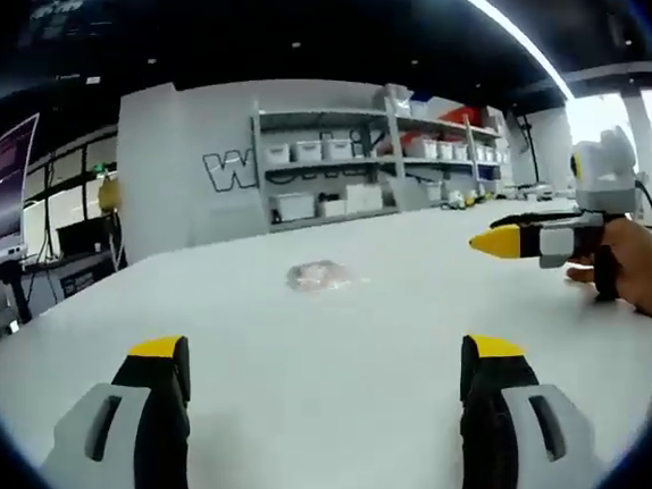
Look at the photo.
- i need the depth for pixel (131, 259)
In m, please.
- 2.04 m
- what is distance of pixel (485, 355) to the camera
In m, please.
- 0.07 m
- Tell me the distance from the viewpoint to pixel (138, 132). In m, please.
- 1.91 m
